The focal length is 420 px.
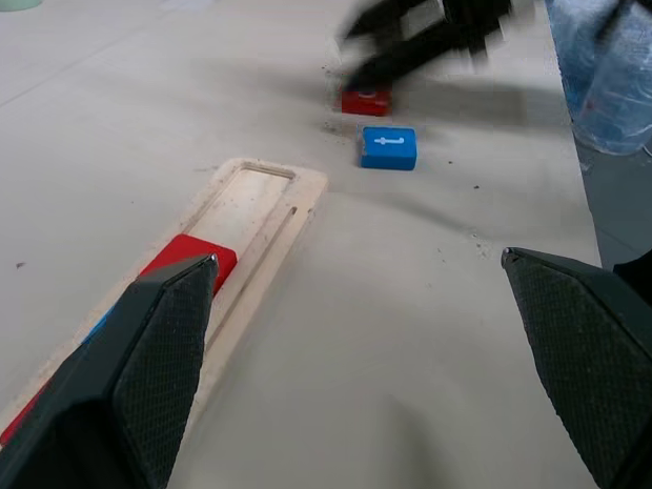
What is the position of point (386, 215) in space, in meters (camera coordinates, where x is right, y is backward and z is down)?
(0.031, -0.210, -0.015)

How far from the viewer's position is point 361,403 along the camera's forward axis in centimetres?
14.0

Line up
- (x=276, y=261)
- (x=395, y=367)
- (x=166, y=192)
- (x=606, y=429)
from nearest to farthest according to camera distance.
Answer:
(x=606, y=429)
(x=395, y=367)
(x=276, y=261)
(x=166, y=192)

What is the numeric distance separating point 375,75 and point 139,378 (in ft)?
0.82

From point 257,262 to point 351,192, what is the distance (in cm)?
7.0

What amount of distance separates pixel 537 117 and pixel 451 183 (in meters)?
0.11

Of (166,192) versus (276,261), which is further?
(166,192)

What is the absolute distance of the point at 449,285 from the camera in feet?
0.58

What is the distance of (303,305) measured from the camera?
0.17 metres

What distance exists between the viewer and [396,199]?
8.64 inches

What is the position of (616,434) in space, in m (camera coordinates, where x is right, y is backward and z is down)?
(0.047, -0.065, 0.031)

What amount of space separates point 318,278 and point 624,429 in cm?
12.8

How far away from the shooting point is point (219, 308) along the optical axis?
16.3 cm

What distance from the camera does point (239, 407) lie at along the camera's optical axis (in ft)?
0.45

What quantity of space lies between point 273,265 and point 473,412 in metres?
0.10

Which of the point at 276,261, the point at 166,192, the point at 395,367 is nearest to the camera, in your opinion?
the point at 395,367

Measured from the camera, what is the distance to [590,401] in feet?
0.23

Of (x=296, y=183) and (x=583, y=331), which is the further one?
(x=296, y=183)

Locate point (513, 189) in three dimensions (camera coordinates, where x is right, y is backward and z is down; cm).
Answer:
(10.4, -22.7, -3.0)

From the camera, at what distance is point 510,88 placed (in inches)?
12.56

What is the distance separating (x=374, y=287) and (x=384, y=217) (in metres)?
0.05

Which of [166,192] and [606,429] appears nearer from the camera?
[606,429]

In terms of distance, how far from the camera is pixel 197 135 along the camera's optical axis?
0.875ft
